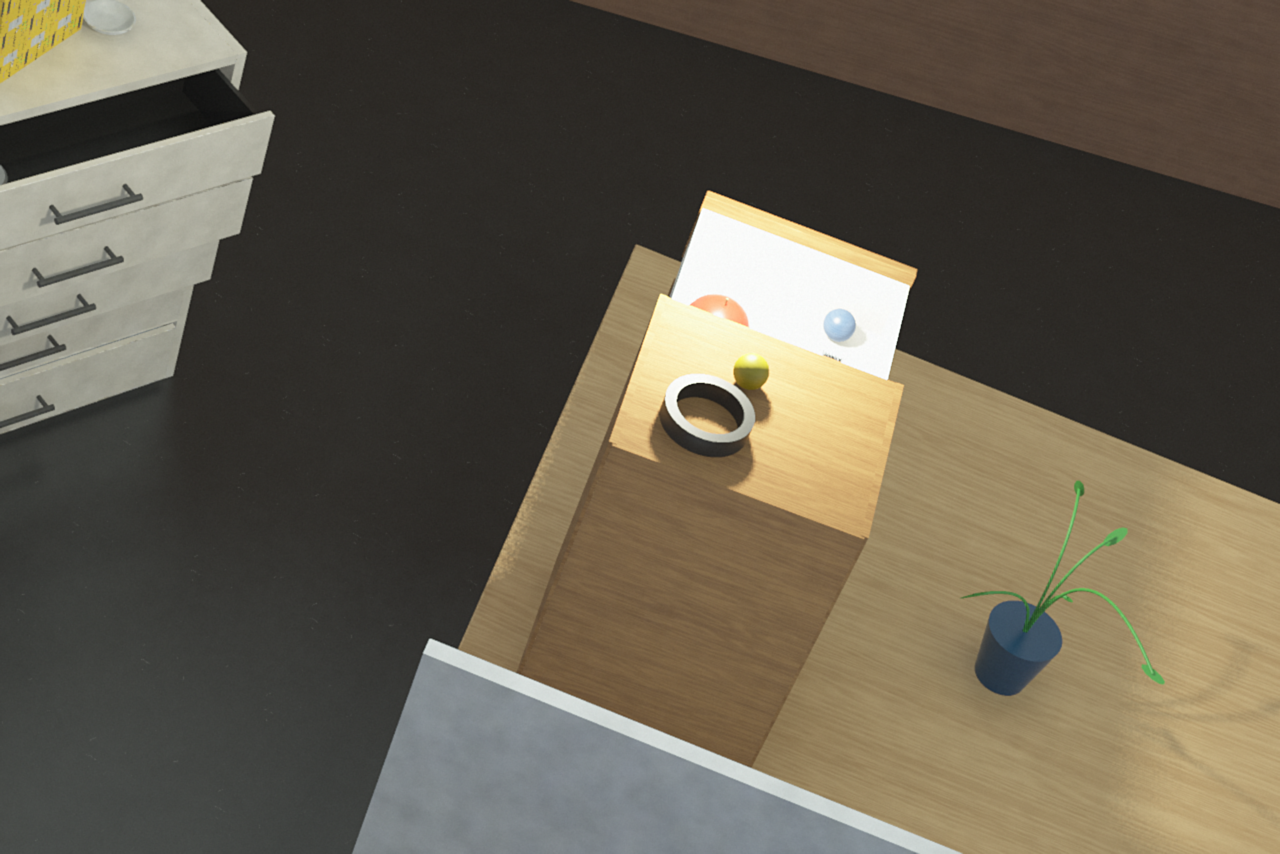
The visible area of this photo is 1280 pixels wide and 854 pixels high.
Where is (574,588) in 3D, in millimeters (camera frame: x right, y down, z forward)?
(-72, 177, 2971)

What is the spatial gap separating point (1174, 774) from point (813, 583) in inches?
28.31

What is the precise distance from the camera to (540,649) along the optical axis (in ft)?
9.996

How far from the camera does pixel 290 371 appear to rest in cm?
468.5

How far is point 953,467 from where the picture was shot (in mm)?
3635

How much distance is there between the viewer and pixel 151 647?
4184 mm

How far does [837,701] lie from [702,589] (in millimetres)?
422

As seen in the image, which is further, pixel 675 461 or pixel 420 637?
pixel 420 637

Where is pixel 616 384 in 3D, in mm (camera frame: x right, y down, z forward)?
(-31, -56, 3562)

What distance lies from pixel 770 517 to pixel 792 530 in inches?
1.09

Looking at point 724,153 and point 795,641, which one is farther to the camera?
point 724,153

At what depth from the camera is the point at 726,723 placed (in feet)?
10.035

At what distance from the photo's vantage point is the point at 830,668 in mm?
3315

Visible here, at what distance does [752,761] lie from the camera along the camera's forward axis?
3.096 m

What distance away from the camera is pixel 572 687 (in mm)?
3076

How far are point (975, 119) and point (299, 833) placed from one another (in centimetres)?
249.2

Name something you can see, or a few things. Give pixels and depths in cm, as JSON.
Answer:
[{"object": "ball", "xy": [839, 324], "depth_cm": 317.8}]

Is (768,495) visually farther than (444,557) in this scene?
No
